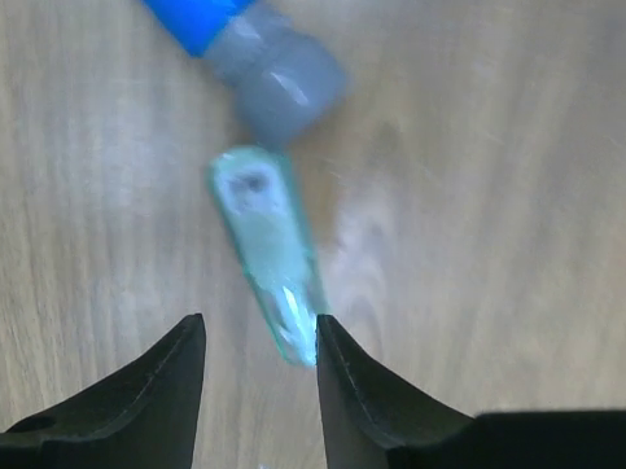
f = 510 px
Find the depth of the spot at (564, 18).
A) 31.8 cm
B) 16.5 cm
B
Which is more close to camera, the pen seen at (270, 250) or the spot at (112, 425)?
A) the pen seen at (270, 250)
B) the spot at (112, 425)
B
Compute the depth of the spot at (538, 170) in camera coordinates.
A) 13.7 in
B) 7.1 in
B
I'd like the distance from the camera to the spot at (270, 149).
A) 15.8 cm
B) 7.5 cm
A
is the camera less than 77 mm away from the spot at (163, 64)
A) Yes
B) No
B
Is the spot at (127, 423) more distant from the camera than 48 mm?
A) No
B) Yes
B
